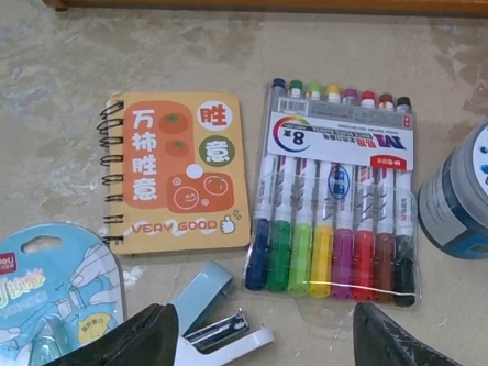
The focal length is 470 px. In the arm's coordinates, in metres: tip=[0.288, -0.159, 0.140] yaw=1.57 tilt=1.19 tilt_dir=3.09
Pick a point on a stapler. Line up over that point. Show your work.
Stapler: pixel (214, 344)
Where the gripper would land: (251, 350)
Offset right in the image ≈ -0.018 m
Offset up in the image ≈ 0.003 m
Image right, in the arm's axes = (cos(yaw), sin(yaw)) = (cos(1.57), sin(1.57)) = (0.001, 1.000)
Image up, in the arm's axes = (-sin(yaw), cos(yaw)) = (-1.000, 0.001)
Move = offset right * image right + offset up * image up = -0.018 * (0.001, 1.000) + 0.003 * (-1.000, 0.001) = (-0.003, -0.018) m
New position = tip + move = (0.288, -0.159) + (-0.003, -0.018) = (0.285, -0.177) m
Distance to move = sqrt((-0.003)^2 + (-0.018)^2) = 0.018 m
Lined up before moving (within 0.02 m)? 0.018 < 0.02, so yes
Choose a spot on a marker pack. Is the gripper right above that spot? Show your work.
Marker pack: pixel (334, 245)
Where the gripper would land: (251, 350)
Offset right in the image ≈ 0.048 m
Offset up in the image ≈ 0.062 m
Image right, in the arm's axes = (cos(yaw), sin(yaw)) = (cos(1.57), sin(1.57)) = (0.001, 1.000)
Image up, in the arm's axes = (-sin(yaw), cos(yaw)) = (-1.000, 0.001)
Move = offset right * image right + offset up * image up = 0.048 * (0.001, 1.000) + 0.062 * (-1.000, 0.001) = (-0.062, 0.048) m
New position = tip + move = (0.288, -0.159) + (-0.062, 0.048) = (0.226, -0.111) m
Distance to move = sqrt((-0.062)^2 + 0.048^2) = 0.078 m
Lined up (within 0.02 m)? 0.078 >= 0.02, so no
